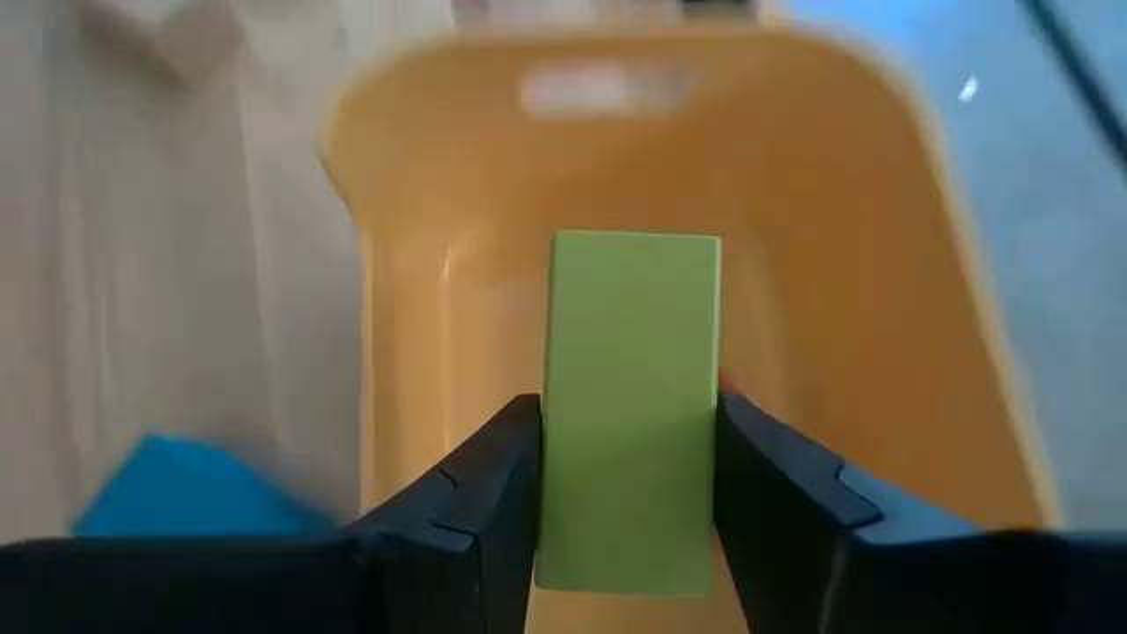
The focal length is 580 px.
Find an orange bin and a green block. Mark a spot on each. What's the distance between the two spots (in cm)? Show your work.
Orange bin: at (733, 132), depth ≈ 16.8 cm
Green block: at (636, 280), depth ≈ 9.3 cm
Gap in the image plane ≈ 6.1 cm
Depth gap = 16.8 − 9.3 = 7.5 cm
Total distance = √(gap in the image plane² + depth gap²) = √(6.1² + 7.5²) = 9.7 cm
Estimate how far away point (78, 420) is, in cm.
18.1
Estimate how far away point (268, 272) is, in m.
0.198
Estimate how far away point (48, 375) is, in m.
0.184
